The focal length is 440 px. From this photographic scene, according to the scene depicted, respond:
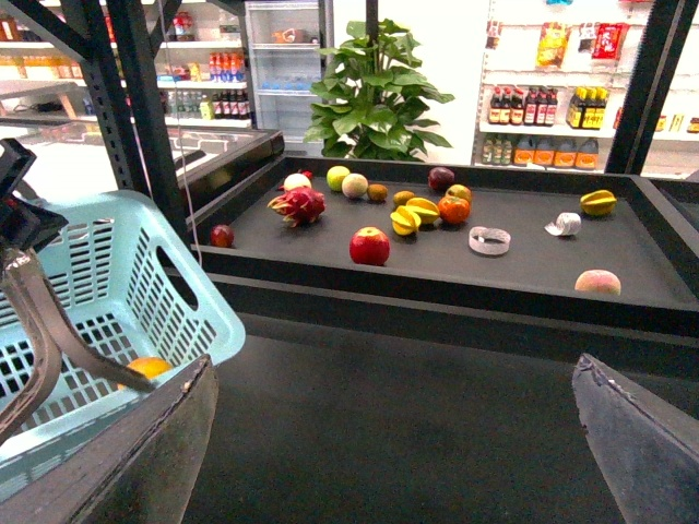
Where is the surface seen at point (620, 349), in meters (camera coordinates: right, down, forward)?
(0.429, 0.131, 0.682)

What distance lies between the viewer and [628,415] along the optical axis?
0.257ft

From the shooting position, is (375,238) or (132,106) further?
(375,238)

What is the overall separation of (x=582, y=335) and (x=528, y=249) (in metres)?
0.411

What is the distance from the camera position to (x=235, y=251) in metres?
0.928

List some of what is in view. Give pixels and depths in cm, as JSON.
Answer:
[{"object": "dark table", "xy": [382, 372], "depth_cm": 70.6}]

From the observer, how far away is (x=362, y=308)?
0.770 metres

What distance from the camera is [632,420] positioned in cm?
7.8

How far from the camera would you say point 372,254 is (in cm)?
97.6

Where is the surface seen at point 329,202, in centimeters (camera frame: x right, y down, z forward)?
(-6.2, -19.6, 131.2)

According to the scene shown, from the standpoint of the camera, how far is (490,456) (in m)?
0.577

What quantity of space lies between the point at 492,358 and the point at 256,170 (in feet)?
3.154

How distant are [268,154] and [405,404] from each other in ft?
3.447

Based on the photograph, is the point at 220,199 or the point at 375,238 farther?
the point at 220,199

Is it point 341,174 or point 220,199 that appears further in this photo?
point 341,174

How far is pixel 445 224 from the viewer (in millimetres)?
1184

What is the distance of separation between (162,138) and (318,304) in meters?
0.425

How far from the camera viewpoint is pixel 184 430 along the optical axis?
8.4 centimetres
